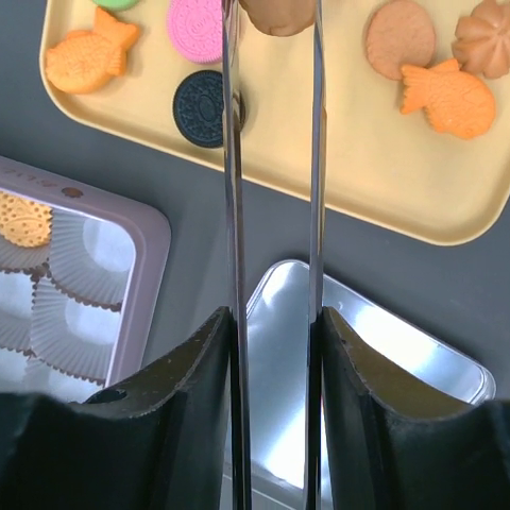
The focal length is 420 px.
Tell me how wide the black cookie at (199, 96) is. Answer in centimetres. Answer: 3.2
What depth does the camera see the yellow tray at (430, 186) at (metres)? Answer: 0.271
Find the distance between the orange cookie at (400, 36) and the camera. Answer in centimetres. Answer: 24.5
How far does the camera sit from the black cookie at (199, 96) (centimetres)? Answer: 25.8
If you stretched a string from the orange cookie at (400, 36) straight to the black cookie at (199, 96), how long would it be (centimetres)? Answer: 12.6
